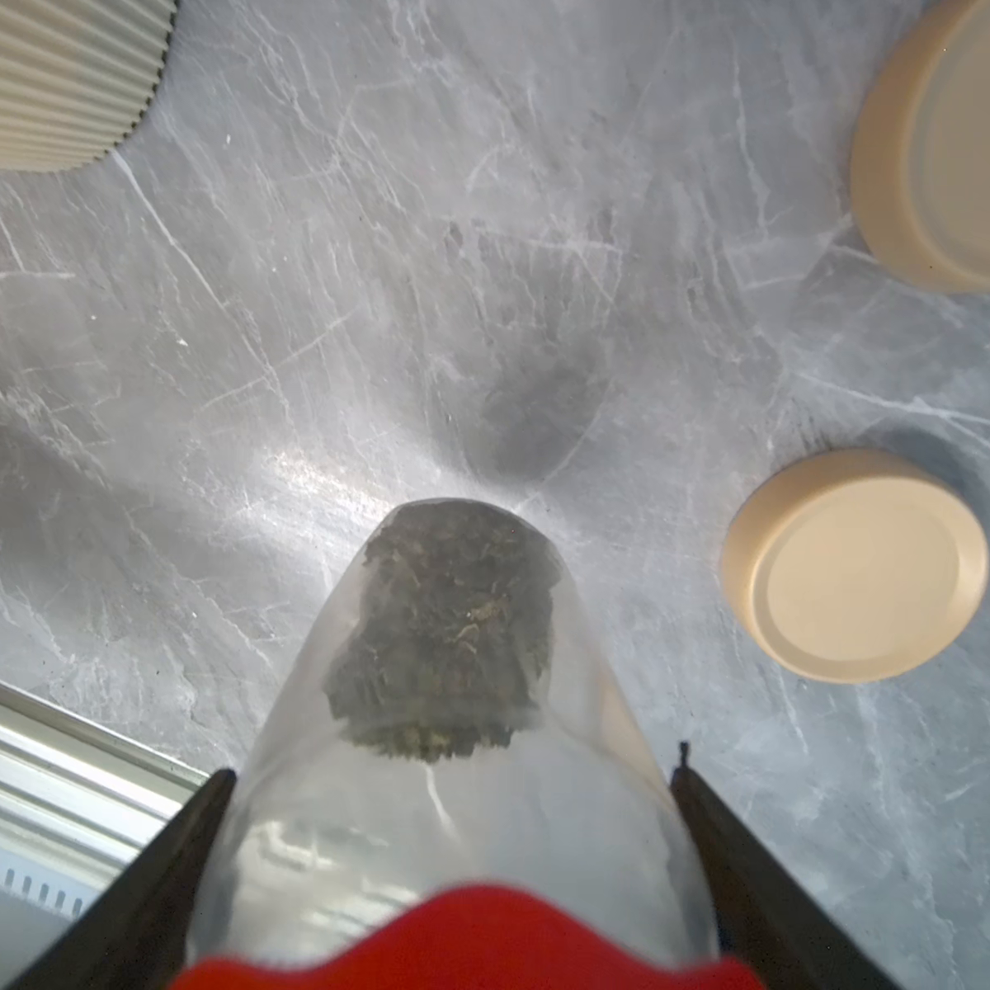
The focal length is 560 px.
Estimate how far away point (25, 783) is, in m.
0.314
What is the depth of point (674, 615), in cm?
23.4
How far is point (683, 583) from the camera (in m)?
0.229
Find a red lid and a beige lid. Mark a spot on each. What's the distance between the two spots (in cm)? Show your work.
Red lid: pixel (469, 943), depth ~ 5.5 cm
Beige lid: pixel (854, 566), depth ~ 19.8 cm
Difference across the image ~ 14.2 cm
Depth difference = 19.8 - 5.5 = 14.3 cm
Total distance = sqrt(difference across the image**2 + depth difference**2) = sqrt(14.2**2 + 14.3**2) = 20.2 cm
